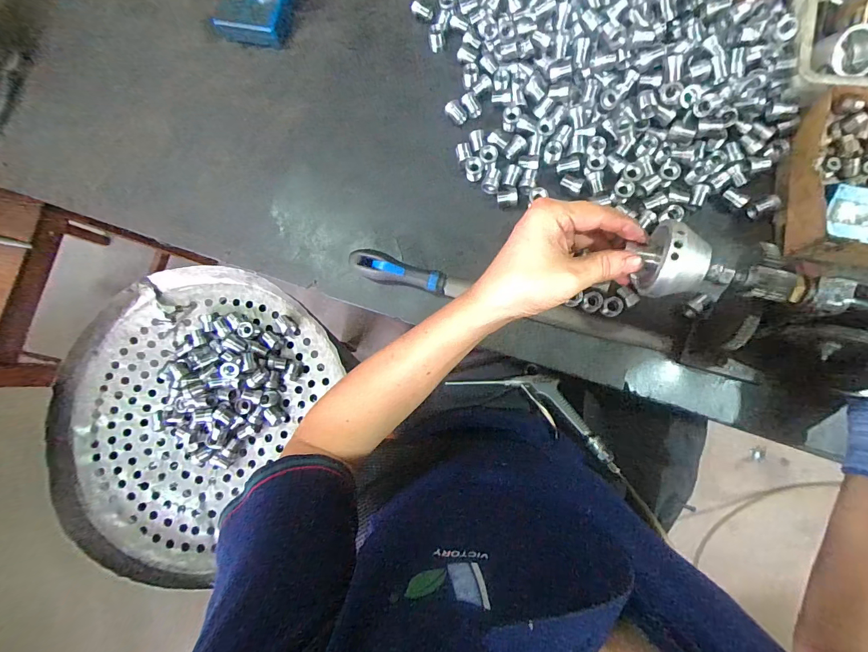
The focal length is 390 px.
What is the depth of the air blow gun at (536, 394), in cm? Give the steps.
Edges: (444, 382), (622, 478)
Physical span ≈ 28.2 cm
Apparent span = √((622 − 444)² + (478 − 382)²) = 202 px
Distance from the camera = focal length × physical span ÷ apparent span = 390 × 28.2 ÷ 202 = 54.4 cm
